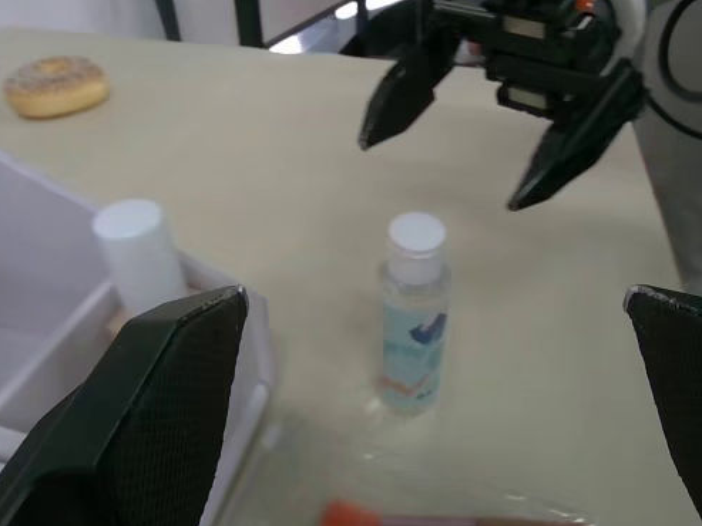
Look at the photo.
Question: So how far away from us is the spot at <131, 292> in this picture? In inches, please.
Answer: Roughly 8.1 in from the viewpoint.

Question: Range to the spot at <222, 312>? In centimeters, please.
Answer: The depth is 9.0 cm.

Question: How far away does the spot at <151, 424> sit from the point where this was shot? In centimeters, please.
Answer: Roughly 6.6 cm.

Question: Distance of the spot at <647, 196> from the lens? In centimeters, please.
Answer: Close to 42.6 cm.

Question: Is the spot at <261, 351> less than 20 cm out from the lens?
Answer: no

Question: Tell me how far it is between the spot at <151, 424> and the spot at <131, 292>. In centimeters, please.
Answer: About 15.1 cm.

